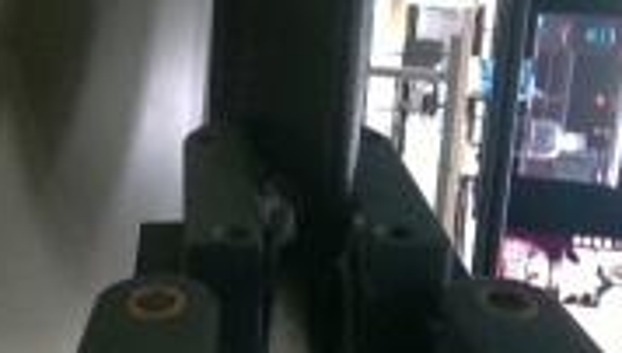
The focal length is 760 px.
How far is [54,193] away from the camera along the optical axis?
0.160 meters

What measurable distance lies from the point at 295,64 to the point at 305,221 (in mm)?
20

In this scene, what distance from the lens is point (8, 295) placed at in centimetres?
14.9

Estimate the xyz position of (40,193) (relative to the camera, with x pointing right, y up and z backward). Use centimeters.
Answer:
(-5.7, -0.4, -15.5)

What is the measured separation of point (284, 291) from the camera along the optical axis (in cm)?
9.2

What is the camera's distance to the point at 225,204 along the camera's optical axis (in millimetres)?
88

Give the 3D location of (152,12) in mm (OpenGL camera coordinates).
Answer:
(-43, 44, -198)

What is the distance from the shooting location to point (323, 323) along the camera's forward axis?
89 millimetres

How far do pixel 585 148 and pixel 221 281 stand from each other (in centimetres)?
180.8

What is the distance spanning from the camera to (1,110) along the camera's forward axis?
137 millimetres

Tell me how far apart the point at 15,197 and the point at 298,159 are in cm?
7.7

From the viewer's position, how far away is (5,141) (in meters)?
0.140

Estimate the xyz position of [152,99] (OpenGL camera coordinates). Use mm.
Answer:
(-44, 21, -205)

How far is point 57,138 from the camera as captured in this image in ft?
0.519

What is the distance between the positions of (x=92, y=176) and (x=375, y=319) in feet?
0.371

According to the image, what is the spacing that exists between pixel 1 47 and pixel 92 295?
0.242 feet

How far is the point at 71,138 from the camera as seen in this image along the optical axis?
16.5 centimetres
